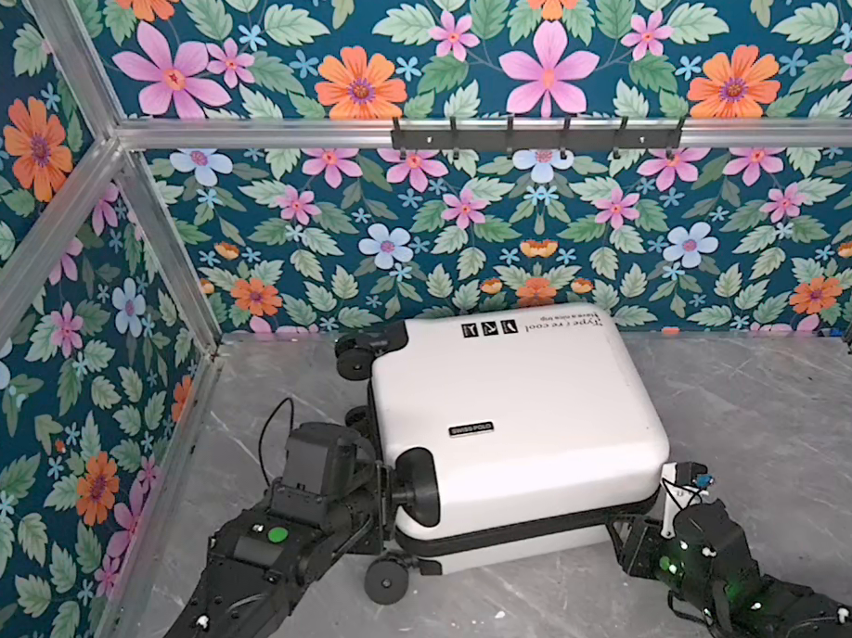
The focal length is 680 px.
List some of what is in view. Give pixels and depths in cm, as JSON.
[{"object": "black hook rail", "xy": [452, 138], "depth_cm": 93.3}]
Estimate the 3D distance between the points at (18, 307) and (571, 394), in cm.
63.9
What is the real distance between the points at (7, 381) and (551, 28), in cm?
77.4
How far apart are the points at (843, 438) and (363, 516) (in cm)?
79.6
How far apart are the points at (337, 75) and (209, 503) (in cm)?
63.5
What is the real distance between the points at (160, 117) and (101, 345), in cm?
32.7
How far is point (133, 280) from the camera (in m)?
1.034
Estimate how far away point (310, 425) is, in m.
0.645
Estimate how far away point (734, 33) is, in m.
0.856
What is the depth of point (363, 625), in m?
0.895
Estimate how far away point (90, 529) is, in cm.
93.3
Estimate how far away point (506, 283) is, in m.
1.173
